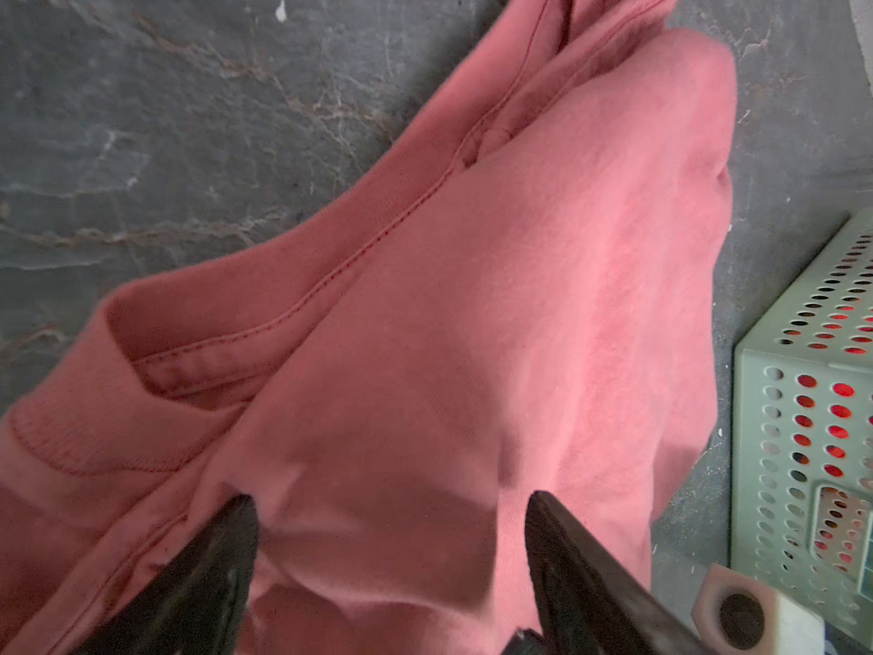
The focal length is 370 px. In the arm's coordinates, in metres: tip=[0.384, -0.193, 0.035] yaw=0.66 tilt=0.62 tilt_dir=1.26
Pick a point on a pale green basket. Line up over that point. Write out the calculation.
Pale green basket: pixel (823, 522)
Going straight down, the gripper lands at: (347, 474)
Offset right in the image ≈ 0.333 m
Offset up in the image ≈ -0.105 m
Image right, in the arm's axes = (cos(yaw), sin(yaw)) = (cos(0.66), sin(0.66)) = (0.790, 0.613)
Image up, in the arm's axes = (-sin(yaw), cos(yaw)) = (-0.613, 0.790)
Move = offset right · image right + offset up · image up = 0.333 · (0.790, 0.613) + (-0.105) · (-0.613, 0.790) = (0.327, 0.121) m
Goal = tip + move = (0.384, -0.193) + (0.327, 0.121) = (0.711, -0.072) m
Distance to move = √(0.327² + 0.121²) = 0.349 m
Already lined up (within 0.02 m)? 0.349 ≥ 0.02, so no
